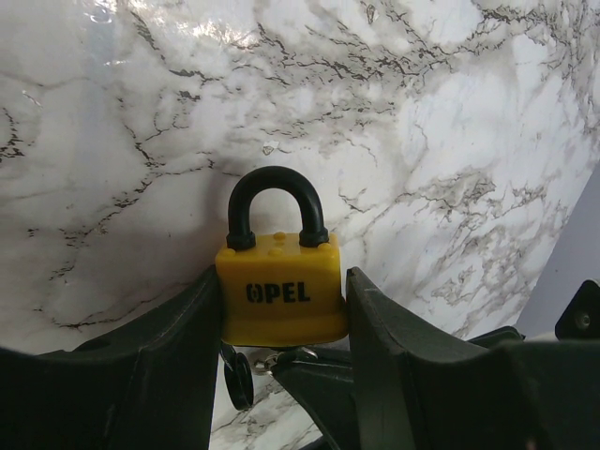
Tell me the actual length of the padlock at pixel 279,278. Reply in plain English. -> Lengthwise, the padlock at pixel 279,278 comes in at around 0.063 m.
Before I pick it up, is the padlock at pixel 279,278 wider than 0.07 m? (yes/no) -> No.
